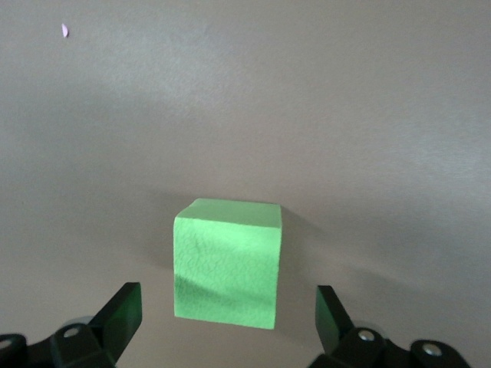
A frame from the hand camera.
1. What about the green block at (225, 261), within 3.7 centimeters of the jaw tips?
yes
